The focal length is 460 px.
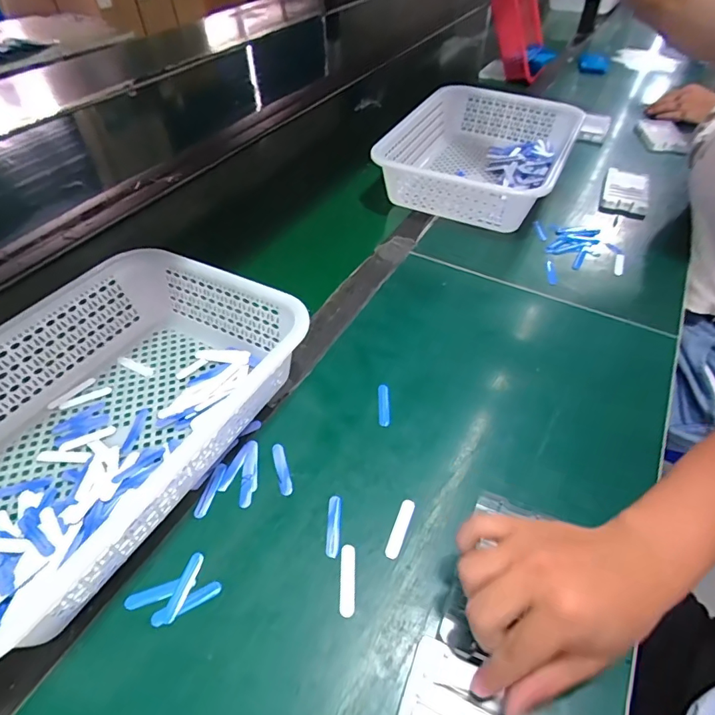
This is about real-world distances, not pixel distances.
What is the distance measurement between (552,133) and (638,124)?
252 millimetres

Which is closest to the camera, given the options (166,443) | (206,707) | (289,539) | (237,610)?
(206,707)

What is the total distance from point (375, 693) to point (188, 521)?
194mm

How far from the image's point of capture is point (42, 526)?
1.221ft

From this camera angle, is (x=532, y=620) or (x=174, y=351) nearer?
(x=532, y=620)

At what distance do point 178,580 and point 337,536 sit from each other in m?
0.127

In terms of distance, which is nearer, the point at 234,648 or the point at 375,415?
the point at 234,648

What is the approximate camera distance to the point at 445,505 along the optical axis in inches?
15.45

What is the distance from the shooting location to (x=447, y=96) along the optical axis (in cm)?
87.1

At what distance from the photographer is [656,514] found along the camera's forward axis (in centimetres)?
32.5

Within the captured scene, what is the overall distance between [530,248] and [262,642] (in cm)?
59.2

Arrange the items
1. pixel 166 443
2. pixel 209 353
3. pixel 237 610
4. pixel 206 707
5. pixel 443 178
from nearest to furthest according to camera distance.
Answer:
pixel 206 707
pixel 237 610
pixel 166 443
pixel 209 353
pixel 443 178

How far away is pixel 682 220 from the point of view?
27.63 inches

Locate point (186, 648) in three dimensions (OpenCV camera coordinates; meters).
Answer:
(-0.121, 0.206, 0.323)

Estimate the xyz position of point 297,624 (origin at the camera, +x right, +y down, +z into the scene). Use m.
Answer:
(-0.044, 0.195, 0.334)

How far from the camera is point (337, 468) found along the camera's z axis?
1.371 ft

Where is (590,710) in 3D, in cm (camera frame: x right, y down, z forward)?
(15.3, 23.2, 30.0)

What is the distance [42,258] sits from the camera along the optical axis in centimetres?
65.9

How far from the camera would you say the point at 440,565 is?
360 millimetres

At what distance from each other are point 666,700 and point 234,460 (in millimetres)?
413

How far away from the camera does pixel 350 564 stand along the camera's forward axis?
360mm

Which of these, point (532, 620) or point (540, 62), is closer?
point (532, 620)

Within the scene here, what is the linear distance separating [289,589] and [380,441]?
0.151 m
